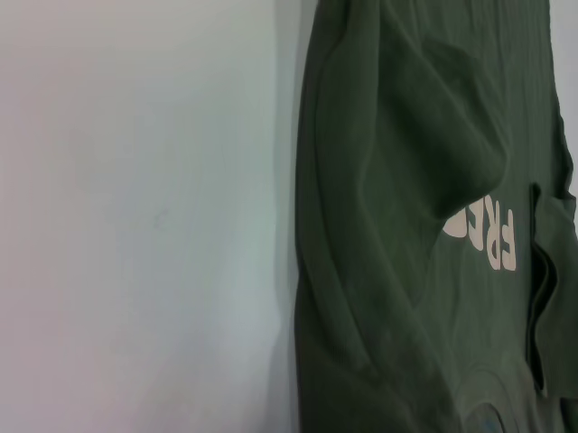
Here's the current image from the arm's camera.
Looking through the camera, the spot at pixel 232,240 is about 16.1 cm away.
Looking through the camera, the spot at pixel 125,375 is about 12.6 cm away.
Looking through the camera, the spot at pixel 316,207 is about 19.3 cm away.
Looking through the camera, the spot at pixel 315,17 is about 20.6 cm away.
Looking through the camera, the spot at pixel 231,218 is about 16.1 cm away.
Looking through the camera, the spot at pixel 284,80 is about 18.9 cm away.
